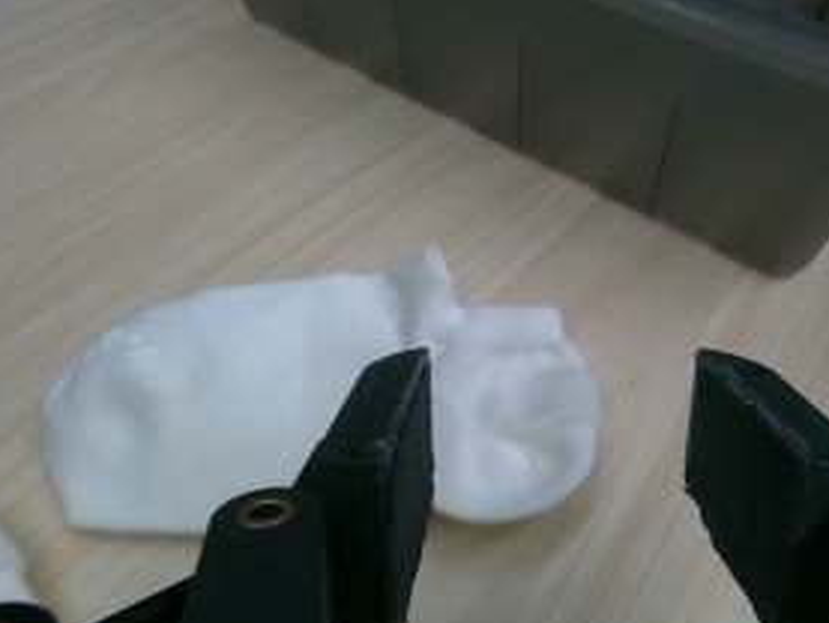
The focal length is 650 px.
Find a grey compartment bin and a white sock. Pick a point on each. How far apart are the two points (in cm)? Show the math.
Grey compartment bin: at (722, 109), depth ≈ 18.4 cm
White sock: at (190, 408), depth ≈ 16.7 cm
Gap in the image plane ≈ 16.6 cm
Depth gap = 18.4 - 16.7 = 1.7 cm
Total distance = sqrt(gap in the image plane^2 + depth gap^2) = sqrt(16.6^2 + 1.7^2) = 16.7 cm
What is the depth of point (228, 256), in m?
0.22
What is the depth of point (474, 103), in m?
0.25
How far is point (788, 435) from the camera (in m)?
0.07
